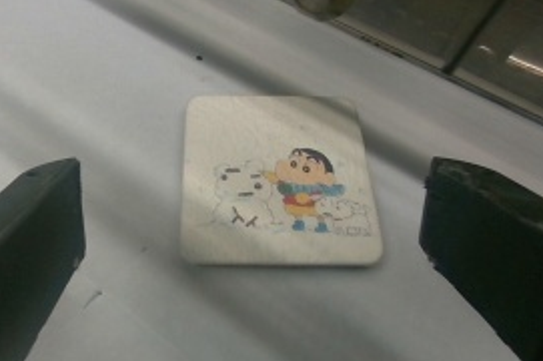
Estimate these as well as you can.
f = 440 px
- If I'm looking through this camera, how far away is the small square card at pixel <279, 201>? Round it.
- The depth is 5 inches.
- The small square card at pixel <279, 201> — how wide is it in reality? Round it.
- Close to 2 inches.
